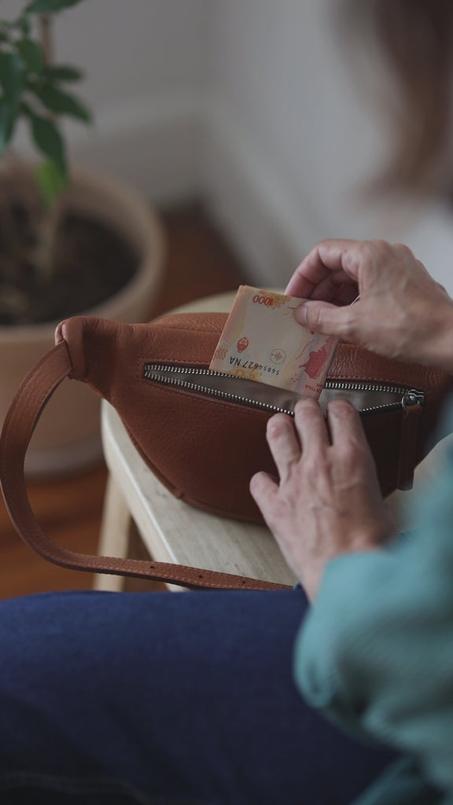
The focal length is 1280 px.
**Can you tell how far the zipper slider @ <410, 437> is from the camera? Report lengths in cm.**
93.6

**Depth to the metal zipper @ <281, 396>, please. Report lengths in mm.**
926

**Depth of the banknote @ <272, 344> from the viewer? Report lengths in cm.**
91.5

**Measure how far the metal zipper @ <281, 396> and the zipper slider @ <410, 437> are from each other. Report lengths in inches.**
3.9

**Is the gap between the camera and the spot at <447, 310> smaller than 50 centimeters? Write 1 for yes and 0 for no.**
0

